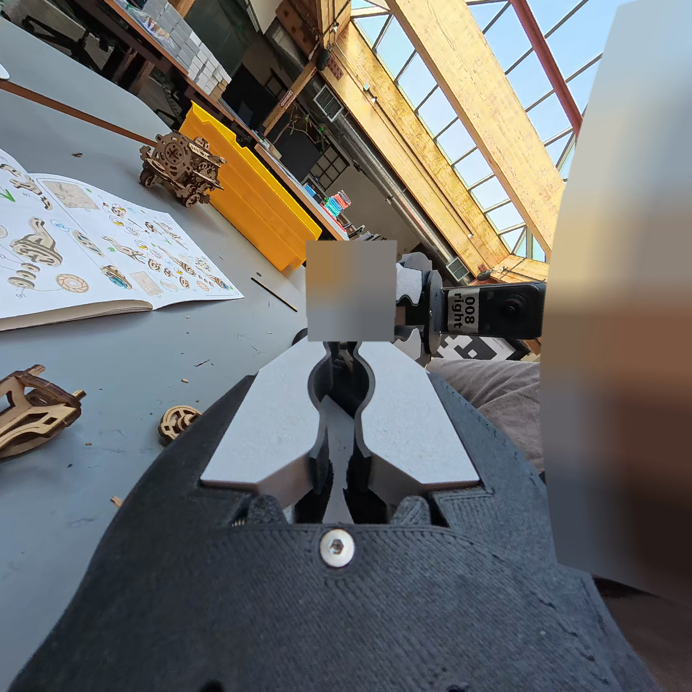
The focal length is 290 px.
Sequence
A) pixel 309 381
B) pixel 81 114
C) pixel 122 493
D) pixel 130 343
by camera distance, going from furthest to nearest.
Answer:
1. pixel 81 114
2. pixel 130 343
3. pixel 122 493
4. pixel 309 381

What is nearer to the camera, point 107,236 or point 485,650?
point 485,650

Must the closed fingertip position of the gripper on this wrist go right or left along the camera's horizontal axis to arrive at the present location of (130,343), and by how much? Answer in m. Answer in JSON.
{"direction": "left", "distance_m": 0.147}

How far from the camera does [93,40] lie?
2763 mm

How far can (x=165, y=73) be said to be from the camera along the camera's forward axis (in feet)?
7.346

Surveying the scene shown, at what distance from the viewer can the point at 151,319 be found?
22.9 cm

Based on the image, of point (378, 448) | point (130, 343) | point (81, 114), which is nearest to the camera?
point (378, 448)

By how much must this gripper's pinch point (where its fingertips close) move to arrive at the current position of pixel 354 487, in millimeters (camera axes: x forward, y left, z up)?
(124, -9, -149)

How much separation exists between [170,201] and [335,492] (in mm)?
436

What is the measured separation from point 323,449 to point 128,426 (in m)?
0.145

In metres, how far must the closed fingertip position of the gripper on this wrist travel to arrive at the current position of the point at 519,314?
0.157

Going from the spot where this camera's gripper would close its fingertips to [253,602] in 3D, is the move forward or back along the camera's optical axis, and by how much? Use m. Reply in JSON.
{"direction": "back", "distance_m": 0.109}

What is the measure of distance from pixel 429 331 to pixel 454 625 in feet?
0.696

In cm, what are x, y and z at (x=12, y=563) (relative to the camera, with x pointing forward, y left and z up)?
(10.1, 11.6, -7.6)

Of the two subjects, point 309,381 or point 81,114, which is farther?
point 81,114

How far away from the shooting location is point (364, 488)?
10.66 inches

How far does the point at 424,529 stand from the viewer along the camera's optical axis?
52 mm

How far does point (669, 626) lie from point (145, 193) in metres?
0.606

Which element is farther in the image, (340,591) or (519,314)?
(519,314)

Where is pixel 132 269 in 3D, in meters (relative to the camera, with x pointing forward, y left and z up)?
(0.244, 0.179, 0.065)

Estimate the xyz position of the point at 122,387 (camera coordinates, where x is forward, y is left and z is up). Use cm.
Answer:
(17.4, 13.4, -2.5)

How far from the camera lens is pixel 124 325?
20.5 centimetres

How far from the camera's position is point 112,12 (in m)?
1.707

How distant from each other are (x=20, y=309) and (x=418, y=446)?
0.204m

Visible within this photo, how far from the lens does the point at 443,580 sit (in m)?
0.046

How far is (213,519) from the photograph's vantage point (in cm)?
5.8

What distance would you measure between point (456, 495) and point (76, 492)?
158mm
